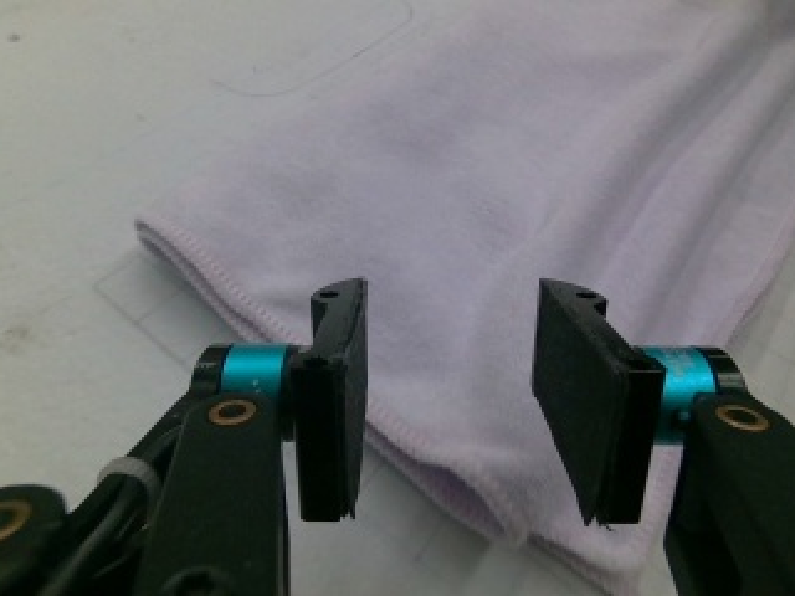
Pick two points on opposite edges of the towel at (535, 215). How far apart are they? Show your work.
Real size ≈ 20.3 cm
Edges: (303, 107), (746, 314)
Apparent size = √((746 − 303)² + (314 − 107)²) = 489 px
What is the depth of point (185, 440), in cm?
6.3
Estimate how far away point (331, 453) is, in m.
0.07
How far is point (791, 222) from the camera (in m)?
0.25
